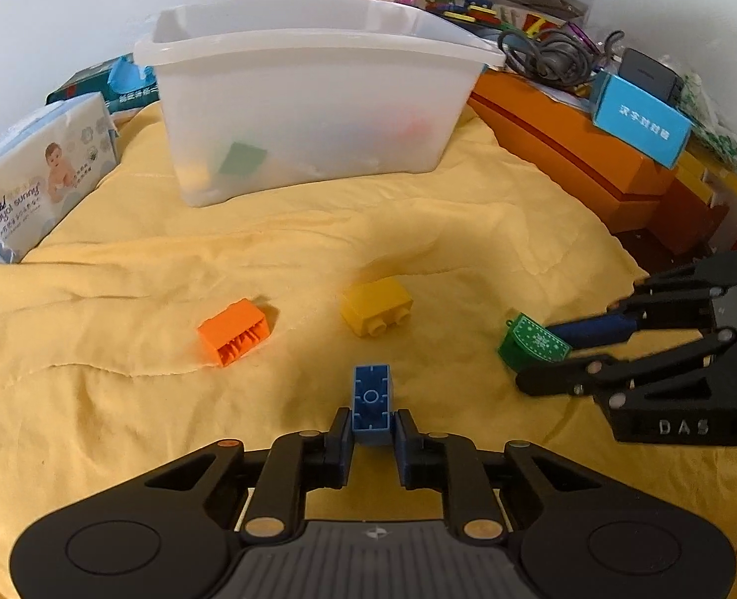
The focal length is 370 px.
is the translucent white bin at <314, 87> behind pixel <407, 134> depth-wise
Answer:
nope
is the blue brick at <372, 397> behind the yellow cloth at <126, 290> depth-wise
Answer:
nope
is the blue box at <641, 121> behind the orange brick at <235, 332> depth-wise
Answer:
yep
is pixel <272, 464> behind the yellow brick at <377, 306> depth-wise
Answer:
nope
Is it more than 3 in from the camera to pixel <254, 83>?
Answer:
yep
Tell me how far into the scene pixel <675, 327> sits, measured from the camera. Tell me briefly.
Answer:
Pixel <675, 327> sits 14.4 cm from the camera.
